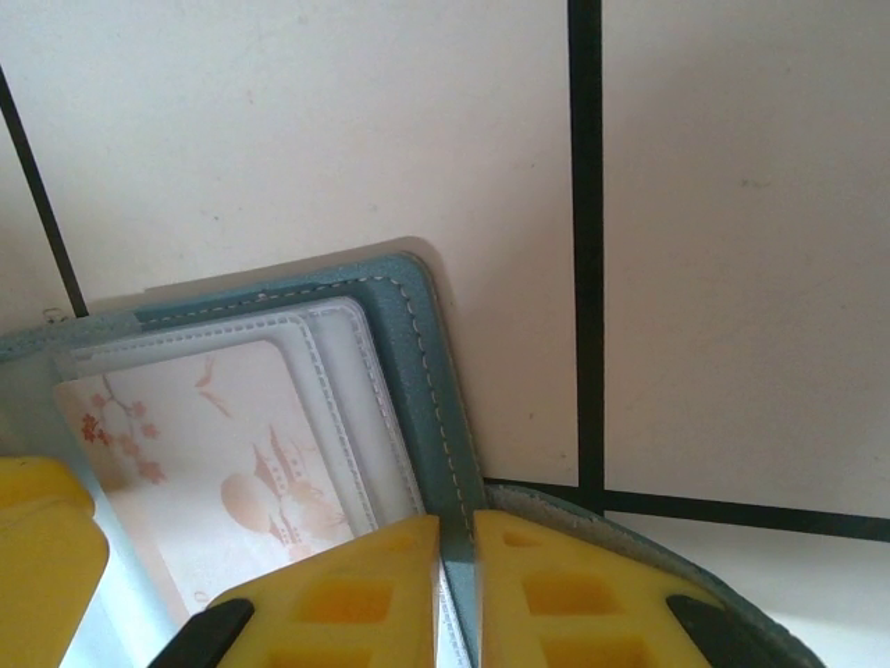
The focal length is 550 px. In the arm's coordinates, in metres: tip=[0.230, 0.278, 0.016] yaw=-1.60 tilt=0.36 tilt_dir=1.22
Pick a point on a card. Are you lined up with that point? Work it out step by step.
Card: pixel (199, 444)
Going straight down, the gripper lands at: (458, 538)
Gap right in the picture ≈ -0.049 m
Gap up in the picture ≈ 0.012 m
Picture right, in the arm's axes = (cos(yaw), sin(yaw)) = (cos(-1.60), sin(-1.60)) = (-0.029, -1.000)
Picture up, in the arm's axes = (-sin(yaw), cos(yaw)) = (1.000, -0.029)
Move = gap right · picture right + gap up · picture up = -0.049 · (-0.029, -1.000) + 0.012 · (1.000, -0.029) = (0.013, 0.049) m
Target = tip + move = (0.230, 0.278) + (0.013, 0.049) = (0.243, 0.327) m
Length of the move = √(0.013² + 0.049²) = 0.051 m
Lined up (within 0.02 m)? 0.051 ≥ 0.02, so no
